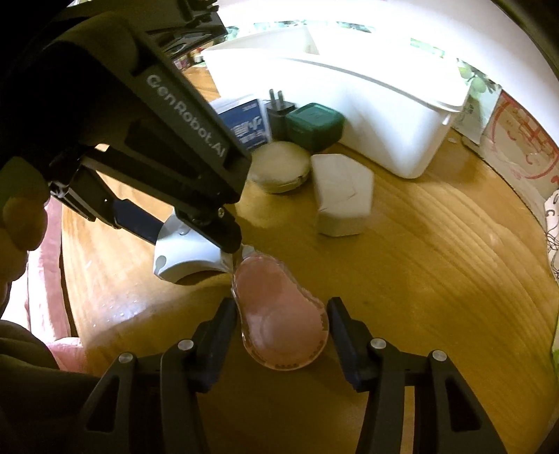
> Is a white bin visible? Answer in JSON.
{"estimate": true}
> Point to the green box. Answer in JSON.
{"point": [314, 125]}
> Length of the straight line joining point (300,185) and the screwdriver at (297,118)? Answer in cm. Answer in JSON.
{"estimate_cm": null}
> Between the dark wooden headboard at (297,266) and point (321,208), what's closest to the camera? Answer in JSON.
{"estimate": null}
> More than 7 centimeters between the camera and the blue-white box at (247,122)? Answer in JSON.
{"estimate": true}
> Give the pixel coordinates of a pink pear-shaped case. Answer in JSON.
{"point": [279, 314]}
